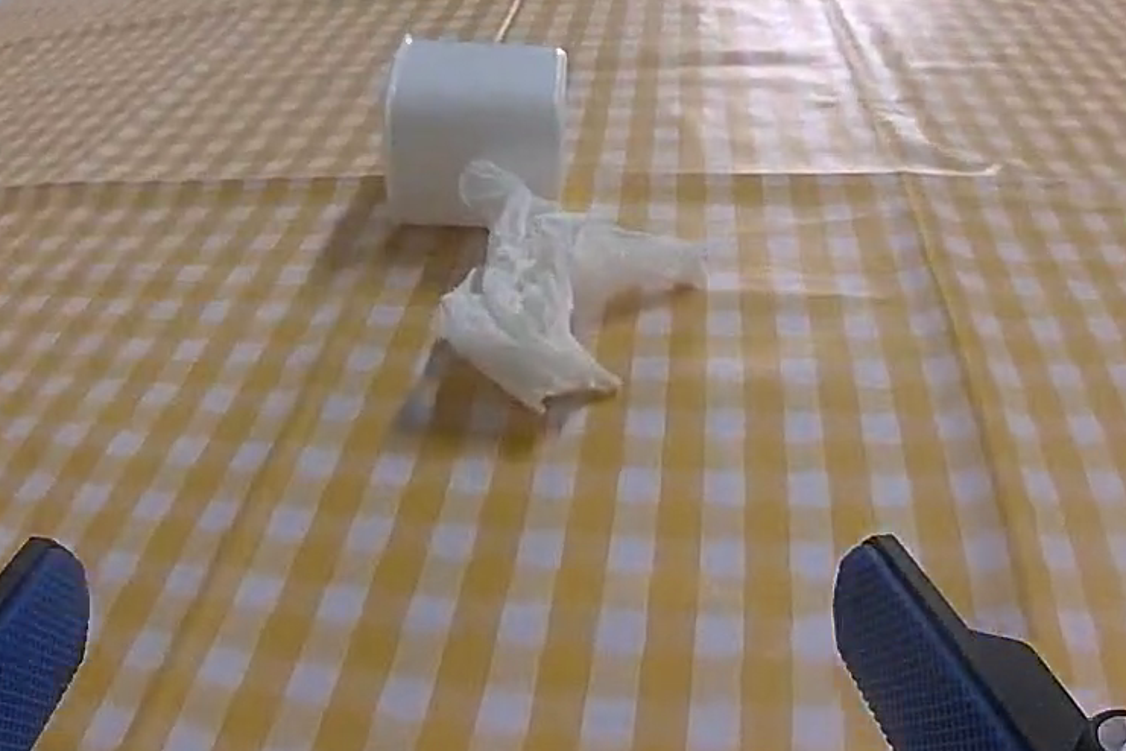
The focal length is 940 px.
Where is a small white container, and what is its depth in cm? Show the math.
Position in the image: (462, 99)
Edges: (384, 129), (565, 139)
Size in pixels = √((565 - 384)² + (139 - 129)²) = 181 px
Actual size ≈ 6.0 cm
Distance from the camera = focal length · actual size / size in pixels = 940 · 6.0 / 181 = 31.2 cm
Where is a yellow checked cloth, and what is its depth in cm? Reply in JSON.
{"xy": [1094, 285], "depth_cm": 26.6}
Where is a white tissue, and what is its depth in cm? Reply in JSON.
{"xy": [555, 265], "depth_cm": 26.9}
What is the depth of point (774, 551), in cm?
20.6
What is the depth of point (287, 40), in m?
0.567
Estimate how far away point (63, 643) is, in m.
0.102
